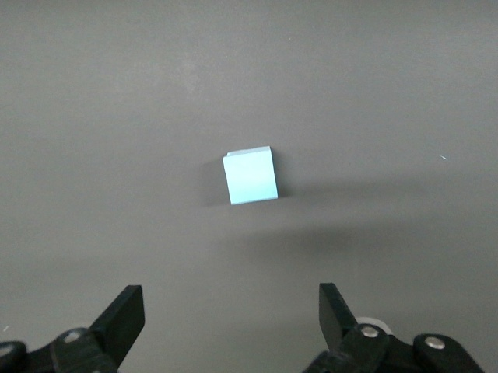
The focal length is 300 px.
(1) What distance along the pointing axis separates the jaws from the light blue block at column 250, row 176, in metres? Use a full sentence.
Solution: Measured along the approach axis, the fingertips are short of the light blue block at column 250, row 176 by 0.205 metres.
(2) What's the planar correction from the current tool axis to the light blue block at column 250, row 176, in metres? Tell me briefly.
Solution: Move 0.009 metres to the right and 0.061 metres up.
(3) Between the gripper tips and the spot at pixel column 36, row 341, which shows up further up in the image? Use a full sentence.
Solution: In the image, the gripper tips appear further up.
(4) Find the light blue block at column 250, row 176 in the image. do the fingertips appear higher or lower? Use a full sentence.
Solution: In the image, the fingertips appear lower than the light blue block at column 250, row 176.
